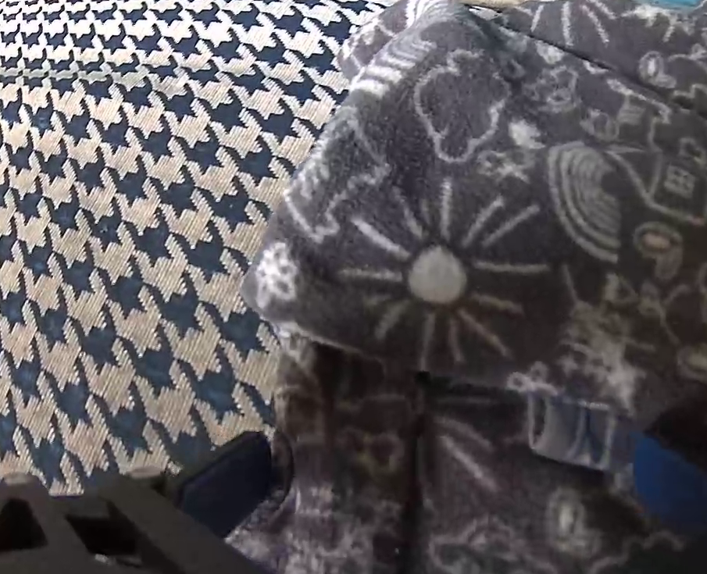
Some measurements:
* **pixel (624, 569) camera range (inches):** 5.0
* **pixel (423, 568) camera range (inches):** 5.0
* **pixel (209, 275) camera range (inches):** 8.0
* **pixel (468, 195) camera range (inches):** 6.4
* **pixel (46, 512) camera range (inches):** 3.0
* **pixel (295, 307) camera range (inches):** 6.1
